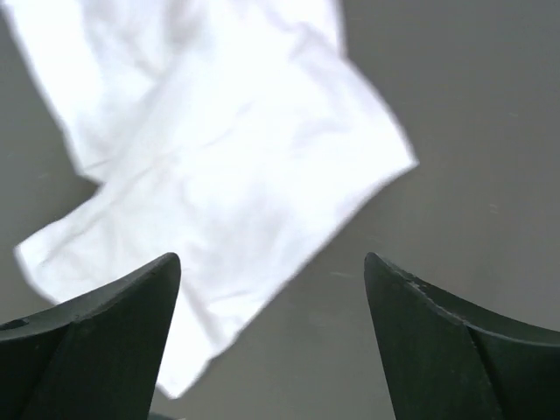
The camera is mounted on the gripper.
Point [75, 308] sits 0.084 m from the camera.
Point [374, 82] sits 0.284 m from the camera.
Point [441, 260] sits 0.284 m from the camera.
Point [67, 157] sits 0.257 m from the camera.
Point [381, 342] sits 0.125 m from the camera.
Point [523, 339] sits 0.061 m from the camera.
